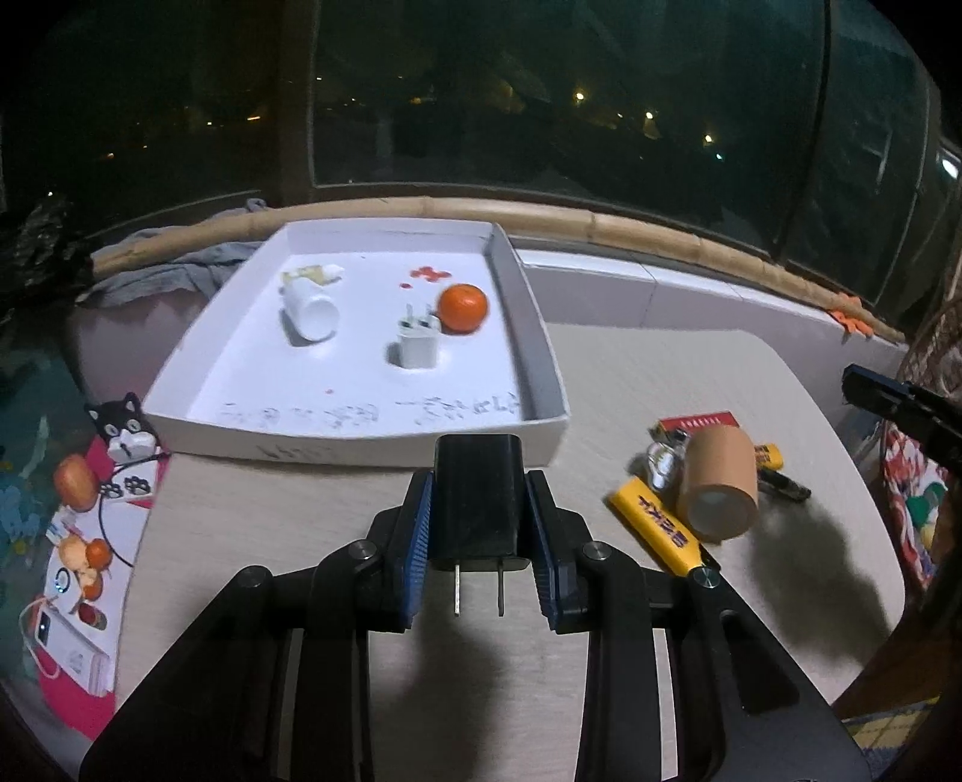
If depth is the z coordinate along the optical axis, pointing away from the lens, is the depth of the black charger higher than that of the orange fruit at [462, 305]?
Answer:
no
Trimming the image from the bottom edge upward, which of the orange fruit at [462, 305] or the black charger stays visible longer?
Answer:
the orange fruit
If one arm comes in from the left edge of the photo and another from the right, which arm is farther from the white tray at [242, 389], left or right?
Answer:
right
